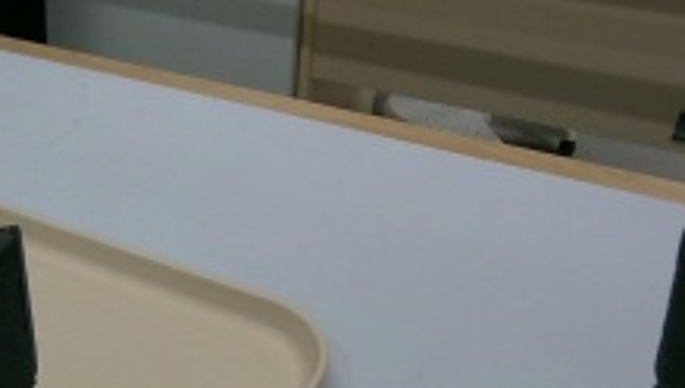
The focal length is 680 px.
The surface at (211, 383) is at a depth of 22 cm.
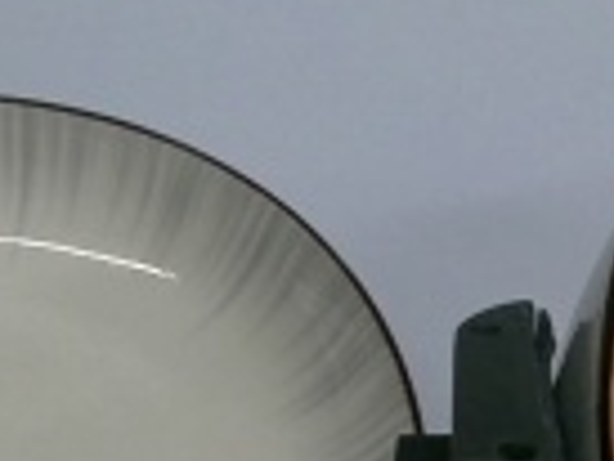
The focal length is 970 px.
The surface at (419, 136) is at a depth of 27 cm.
